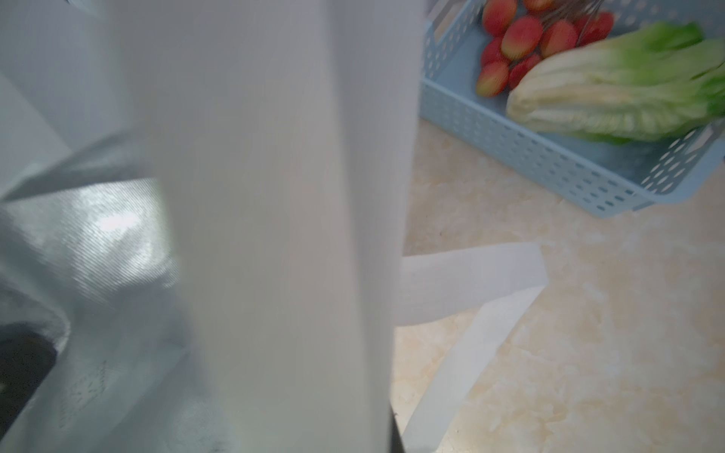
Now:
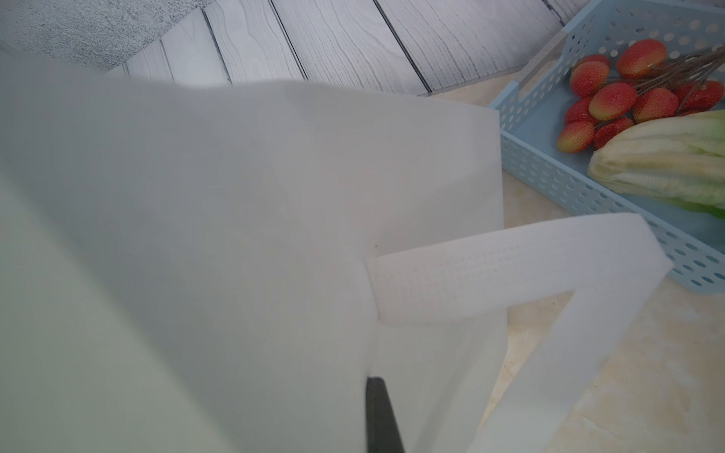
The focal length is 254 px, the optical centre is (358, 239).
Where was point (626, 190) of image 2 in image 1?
[539, 128]
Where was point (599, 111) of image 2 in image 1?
[510, 49]
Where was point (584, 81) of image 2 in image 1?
[494, 19]
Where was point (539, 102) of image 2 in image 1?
[455, 45]
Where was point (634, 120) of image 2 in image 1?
[542, 55]
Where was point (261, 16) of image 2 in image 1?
out of view
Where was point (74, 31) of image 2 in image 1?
out of view
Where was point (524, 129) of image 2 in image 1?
[445, 76]
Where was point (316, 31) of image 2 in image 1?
out of view
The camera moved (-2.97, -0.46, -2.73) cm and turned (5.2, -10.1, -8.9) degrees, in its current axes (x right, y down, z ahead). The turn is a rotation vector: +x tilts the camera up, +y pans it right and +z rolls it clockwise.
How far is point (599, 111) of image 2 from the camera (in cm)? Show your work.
Same point in image 1: (510, 49)
Lens distortion: small, but non-square pixels can throw off triangulation
Depth by eye ≈ 29.6 cm
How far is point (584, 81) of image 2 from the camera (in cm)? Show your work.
Same point in image 1: (494, 19)
Lens distortion: small, but non-square pixels can throw off triangulation
Depth by eye ≈ 31.6 cm
